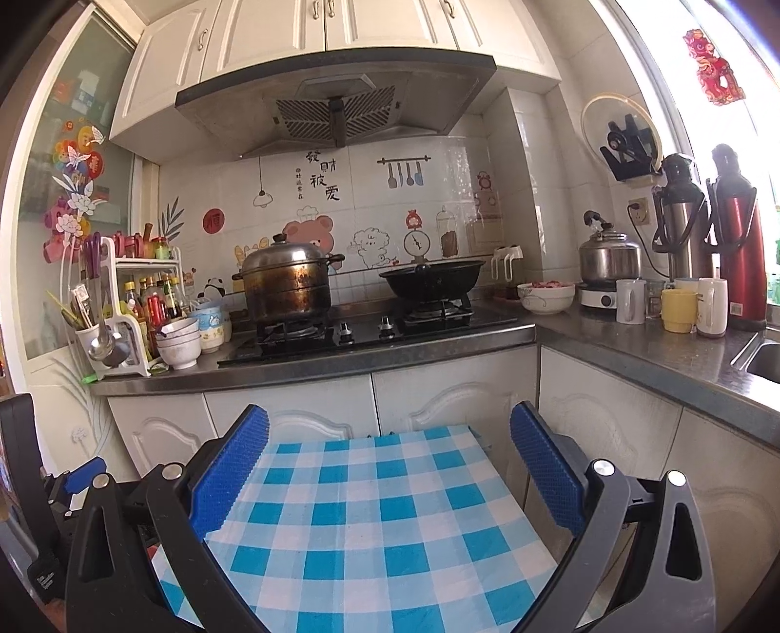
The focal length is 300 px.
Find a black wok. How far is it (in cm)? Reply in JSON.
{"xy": [448, 280], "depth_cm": 78.2}
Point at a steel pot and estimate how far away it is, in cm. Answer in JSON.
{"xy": [285, 278], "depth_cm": 73.8}
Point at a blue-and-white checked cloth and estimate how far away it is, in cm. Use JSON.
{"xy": [404, 532], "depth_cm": 36.7}
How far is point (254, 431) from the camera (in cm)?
10.4
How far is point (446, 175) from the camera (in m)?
1.095
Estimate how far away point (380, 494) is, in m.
0.459
